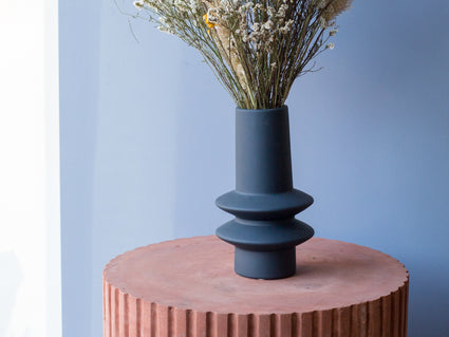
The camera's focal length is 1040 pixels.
1. Depth estimate for the vase rim, please.
Options: 9.2 feet | 2.9 feet | 4.2 feet | 6.3 feet
4.2 feet
2. Distance, the pedestal round tabletop located at x=239, y=295 to the vase neck located at x=263, y=150?
Options: 0.1 feet | 0.6 feet | 0.3 feet | 0.2 feet
0.6 feet
3. What's the distance to the blue ceramic vase from the camera position?
Options: 4.2 feet | 7.1 feet
4.2 feet
4. Based on this photo, what's the distance between the blue ceramic vase located at x=264, y=197 and the terracotta pedestal table located at x=254, y=313?
Options: 1.2 feet | 1.9 feet | 0.8 feet | 0.5 feet
0.5 feet
5. I want to know how far the vase rim located at x=262, y=110 is from pixel x=373, y=44.
Options: 1.0 feet | 0.5 feet
1.0 feet
